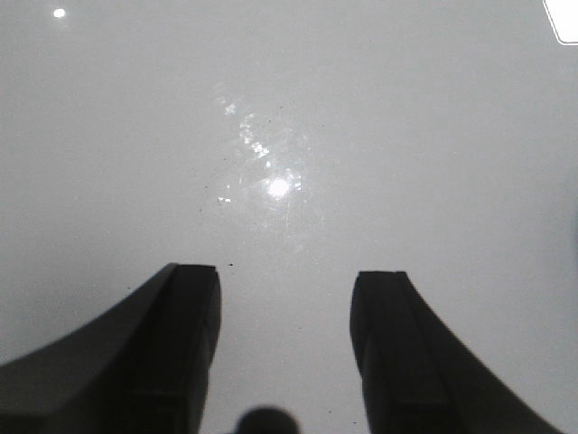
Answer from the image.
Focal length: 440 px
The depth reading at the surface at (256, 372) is 0.288 metres.
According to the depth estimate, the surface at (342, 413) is 0.274 metres from the camera.
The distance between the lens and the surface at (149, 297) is 0.096 metres.
